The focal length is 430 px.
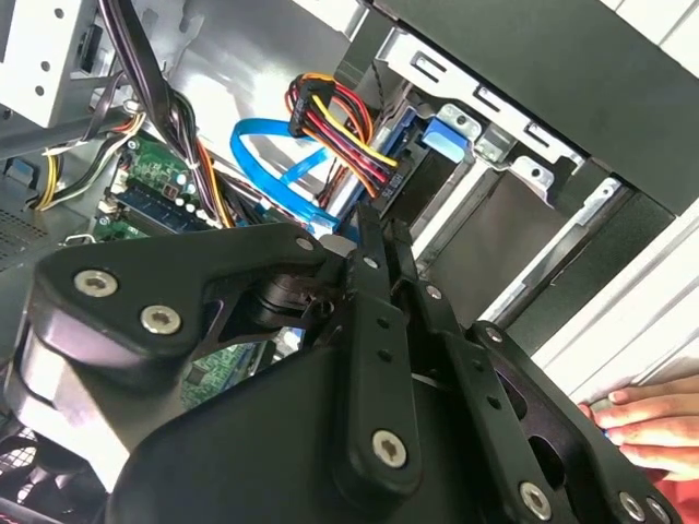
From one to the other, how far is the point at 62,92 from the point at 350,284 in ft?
0.480

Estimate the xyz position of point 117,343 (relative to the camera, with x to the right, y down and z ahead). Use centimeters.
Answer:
(-3.5, 1.3, 6.5)

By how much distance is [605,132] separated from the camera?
14.5 centimetres

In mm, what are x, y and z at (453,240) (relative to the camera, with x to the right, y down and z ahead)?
(82, -14, 337)

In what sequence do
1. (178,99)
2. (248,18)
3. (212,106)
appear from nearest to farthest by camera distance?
(178,99) → (248,18) → (212,106)

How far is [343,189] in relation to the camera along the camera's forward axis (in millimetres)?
190

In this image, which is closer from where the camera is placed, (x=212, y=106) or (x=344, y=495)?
(x=344, y=495)

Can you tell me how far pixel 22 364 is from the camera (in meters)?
0.074

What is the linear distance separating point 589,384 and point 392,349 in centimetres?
39.9

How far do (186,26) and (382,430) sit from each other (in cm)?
26.0

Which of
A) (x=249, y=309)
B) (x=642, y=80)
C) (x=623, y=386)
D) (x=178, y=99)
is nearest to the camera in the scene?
(x=249, y=309)

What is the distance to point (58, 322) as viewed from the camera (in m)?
0.066

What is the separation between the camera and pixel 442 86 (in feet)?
0.483

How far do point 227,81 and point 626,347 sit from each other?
403 millimetres

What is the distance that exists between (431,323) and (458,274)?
18.5 cm

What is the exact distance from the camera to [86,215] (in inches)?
14.26

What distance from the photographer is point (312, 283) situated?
4.61 inches

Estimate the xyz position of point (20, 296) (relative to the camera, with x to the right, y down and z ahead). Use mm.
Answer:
(-246, 28, 322)

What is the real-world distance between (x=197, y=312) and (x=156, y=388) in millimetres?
14

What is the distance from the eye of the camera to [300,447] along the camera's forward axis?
0.067m

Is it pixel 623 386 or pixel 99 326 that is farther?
pixel 623 386

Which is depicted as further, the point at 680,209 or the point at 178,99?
the point at 178,99

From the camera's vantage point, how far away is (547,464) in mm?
99
